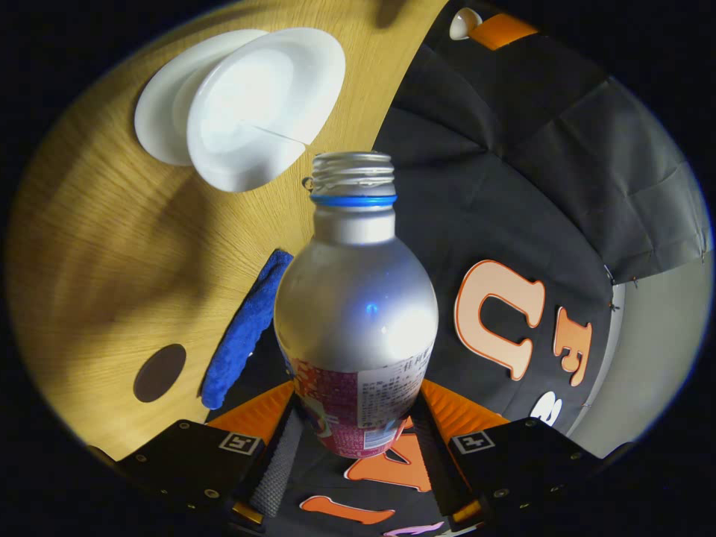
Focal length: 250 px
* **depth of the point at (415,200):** 0.560 meters
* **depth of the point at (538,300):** 0.522 meters
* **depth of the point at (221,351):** 0.297 meters
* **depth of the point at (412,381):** 0.081 meters
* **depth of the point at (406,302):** 0.070 meters
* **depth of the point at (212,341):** 0.287 meters
